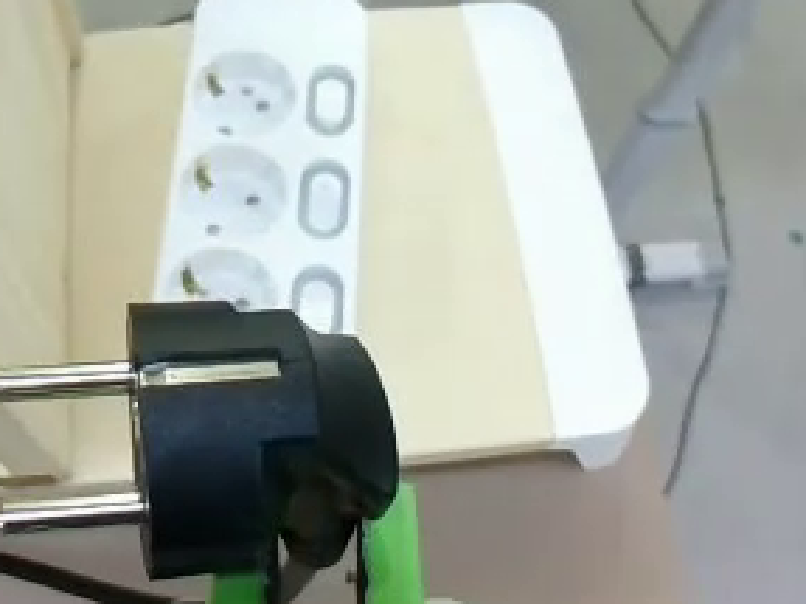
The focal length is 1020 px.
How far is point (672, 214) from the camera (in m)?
1.46
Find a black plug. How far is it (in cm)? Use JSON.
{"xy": [262, 417], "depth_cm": 11.6}
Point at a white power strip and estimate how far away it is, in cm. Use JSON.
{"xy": [268, 164], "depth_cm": 36.6}
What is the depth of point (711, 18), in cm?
83.9
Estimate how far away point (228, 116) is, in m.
0.38
